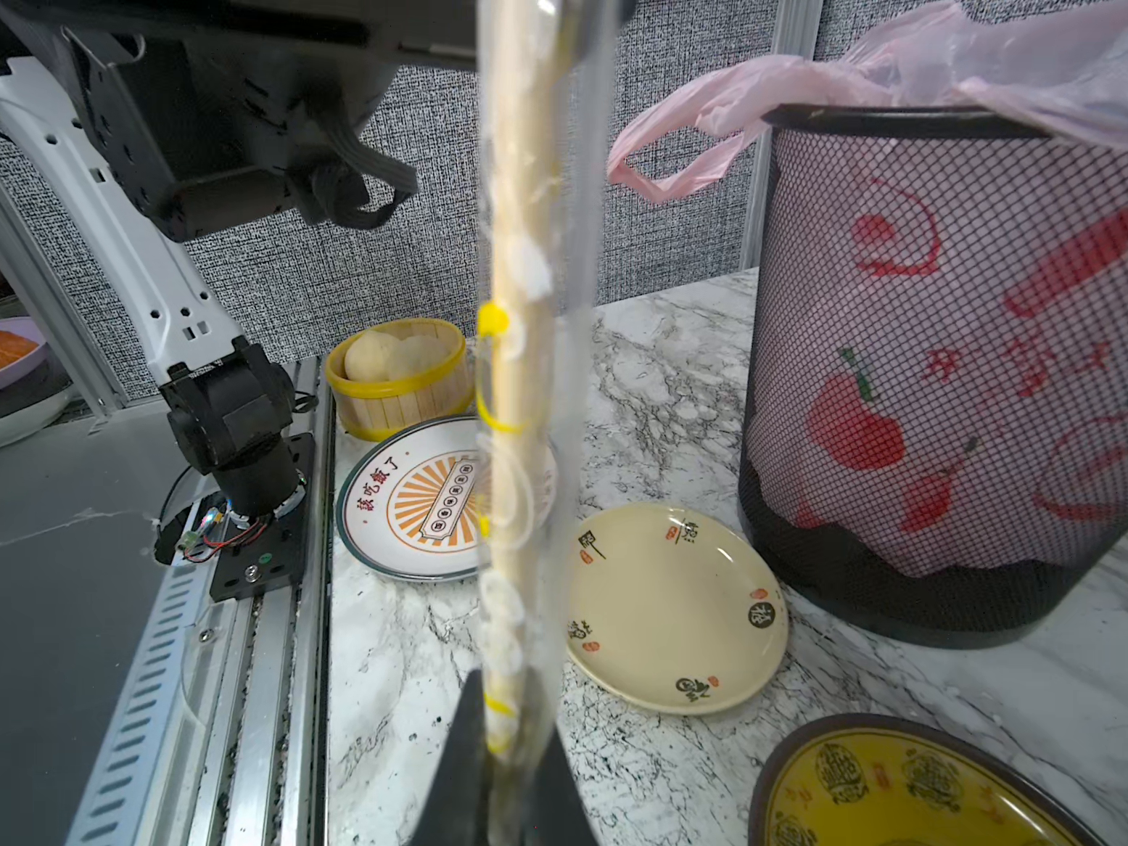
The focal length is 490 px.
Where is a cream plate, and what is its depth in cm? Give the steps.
Location: (678, 612)
Opposite edges: (671, 712), (687, 509)
Span in the image = √((687 − 671)² + (712 − 509)²) = 204 px
Actual span ≈ 14.6 cm
Distance = focal length × actual span / span in the image = 490 × 14.6 / 204 = 35.1 cm
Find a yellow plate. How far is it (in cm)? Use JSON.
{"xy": [877, 793], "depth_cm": 23.9}
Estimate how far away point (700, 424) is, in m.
0.503
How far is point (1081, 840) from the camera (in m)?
0.211
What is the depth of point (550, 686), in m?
0.077
